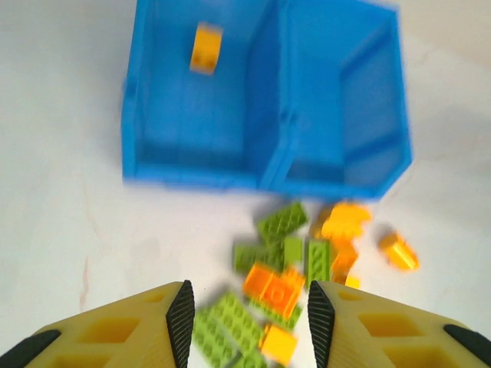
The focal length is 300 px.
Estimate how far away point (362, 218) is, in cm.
39.2
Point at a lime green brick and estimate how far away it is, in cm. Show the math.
Position in the image: (229, 310)
Edges: (218, 299), (256, 346)
Apparent size = √((256 − 218)² + (346 − 299)²) = 60 px
Actual size ≈ 6.7 cm
Distance from the camera = focal length × actual size / apparent size = 300 × 6.7 / 60 = 33.5 cm
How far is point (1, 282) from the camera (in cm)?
29.1
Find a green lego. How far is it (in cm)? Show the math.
Position in the image: (217, 349)
Edges: (198, 347), (222, 331)
Apparent size = √((222 − 198)² + (347 − 331)²) = 29 px
Actual size ≈ 3.1 cm
Distance from the camera = focal length × actual size / apparent size = 300 × 3.1 / 29 = 32.1 cm
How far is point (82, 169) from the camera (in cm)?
33.2
